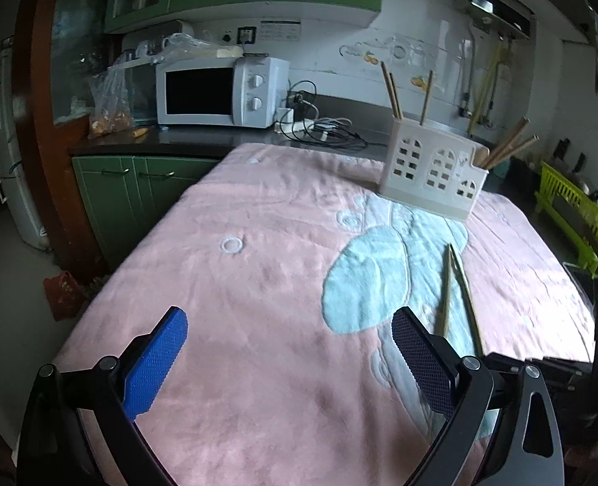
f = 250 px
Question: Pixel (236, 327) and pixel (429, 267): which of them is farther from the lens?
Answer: Pixel (429, 267).

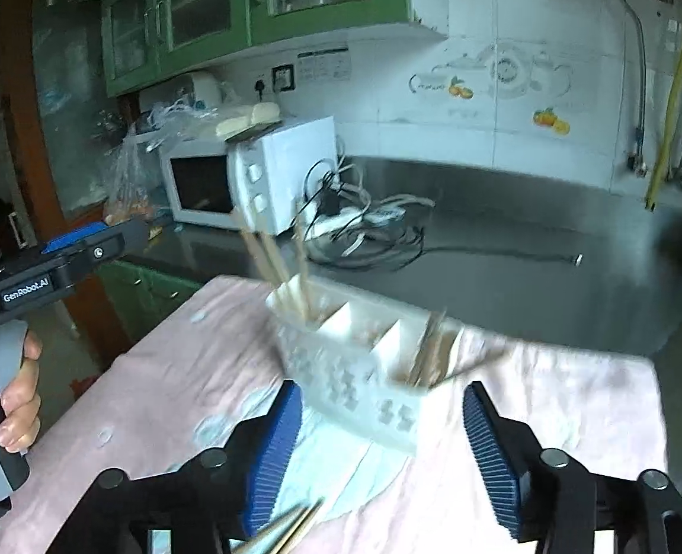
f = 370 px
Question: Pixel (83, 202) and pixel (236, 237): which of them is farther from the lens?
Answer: Pixel (83, 202).

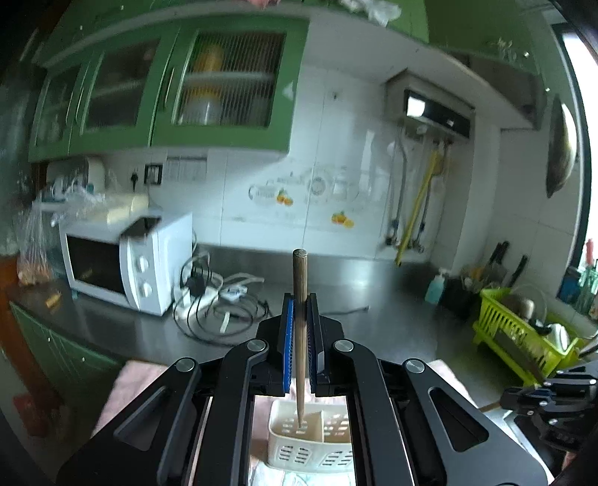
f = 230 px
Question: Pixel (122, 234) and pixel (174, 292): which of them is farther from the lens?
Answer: Pixel (174, 292).

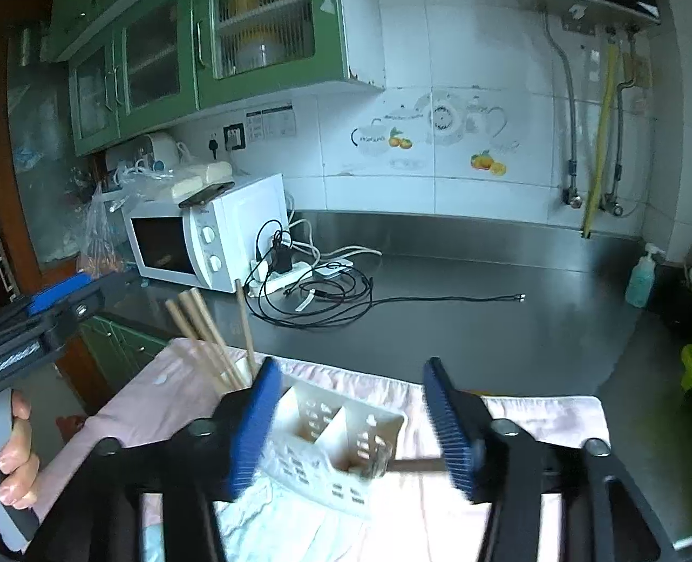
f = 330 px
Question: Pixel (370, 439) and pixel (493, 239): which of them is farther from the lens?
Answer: Pixel (493, 239).

